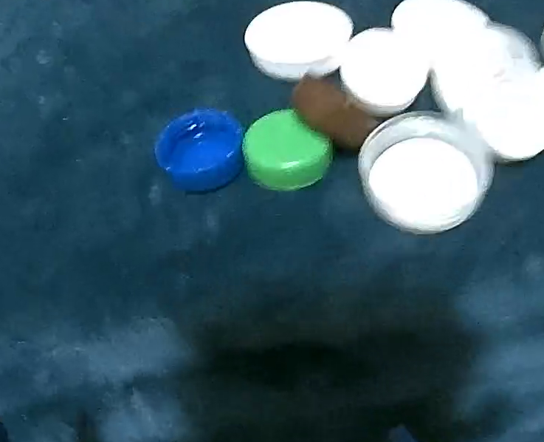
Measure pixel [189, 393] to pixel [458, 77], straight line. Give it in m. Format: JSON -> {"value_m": 0.141}
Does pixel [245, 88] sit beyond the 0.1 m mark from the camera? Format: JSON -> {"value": true}
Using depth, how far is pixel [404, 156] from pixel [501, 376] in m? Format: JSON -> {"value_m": 0.076}
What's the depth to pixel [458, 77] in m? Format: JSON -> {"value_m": 0.145}
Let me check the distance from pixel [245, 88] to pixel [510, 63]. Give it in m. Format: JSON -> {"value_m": 0.102}
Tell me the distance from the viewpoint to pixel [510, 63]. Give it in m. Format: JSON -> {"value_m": 0.137}
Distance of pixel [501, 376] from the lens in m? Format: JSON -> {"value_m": 0.124}
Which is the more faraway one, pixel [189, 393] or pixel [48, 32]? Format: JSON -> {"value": "pixel [48, 32]"}
